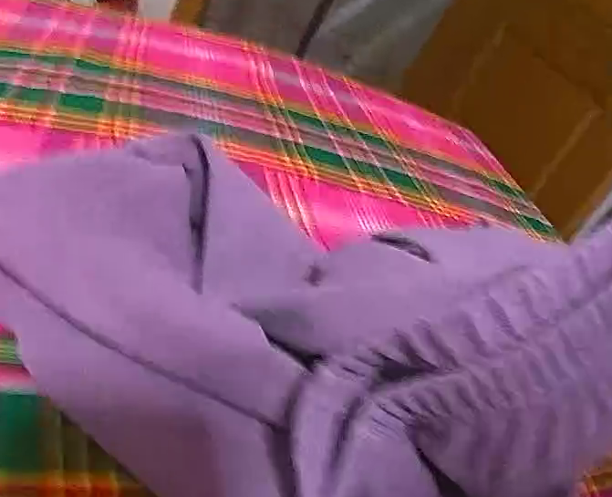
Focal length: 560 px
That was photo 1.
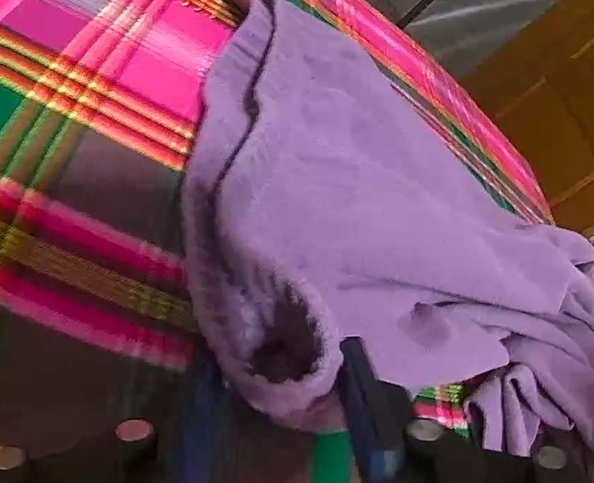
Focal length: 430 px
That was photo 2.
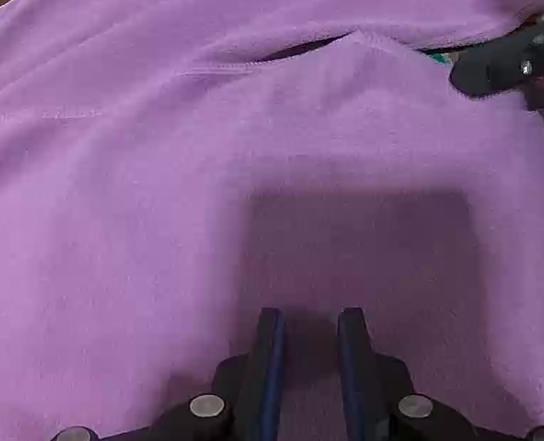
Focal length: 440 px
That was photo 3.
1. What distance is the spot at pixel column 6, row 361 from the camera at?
0.128m
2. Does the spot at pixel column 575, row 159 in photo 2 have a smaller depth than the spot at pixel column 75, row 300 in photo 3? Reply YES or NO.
NO
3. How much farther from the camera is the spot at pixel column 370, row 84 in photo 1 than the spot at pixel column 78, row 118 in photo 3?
1.753m
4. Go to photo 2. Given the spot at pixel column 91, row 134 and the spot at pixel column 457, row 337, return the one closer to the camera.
the spot at pixel column 91, row 134
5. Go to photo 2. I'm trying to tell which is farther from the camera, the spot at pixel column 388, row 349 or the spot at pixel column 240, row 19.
the spot at pixel column 240, row 19
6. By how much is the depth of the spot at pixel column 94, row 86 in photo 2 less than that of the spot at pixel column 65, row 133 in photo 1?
0.201m
